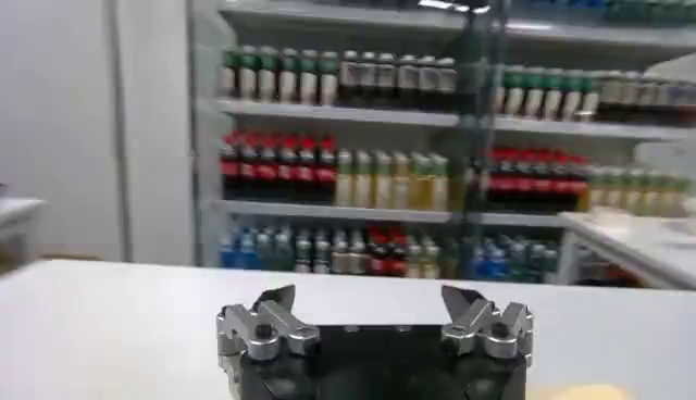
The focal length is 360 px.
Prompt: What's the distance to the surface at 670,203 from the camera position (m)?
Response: 1.408 m

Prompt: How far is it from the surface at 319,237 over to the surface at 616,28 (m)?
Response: 1.378 m

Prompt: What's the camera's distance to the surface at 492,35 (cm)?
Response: 114.4 cm

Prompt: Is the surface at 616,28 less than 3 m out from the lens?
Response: Yes

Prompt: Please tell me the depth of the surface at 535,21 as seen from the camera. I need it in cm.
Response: 132.4 cm

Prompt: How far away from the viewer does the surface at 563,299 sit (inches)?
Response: 22.2 in

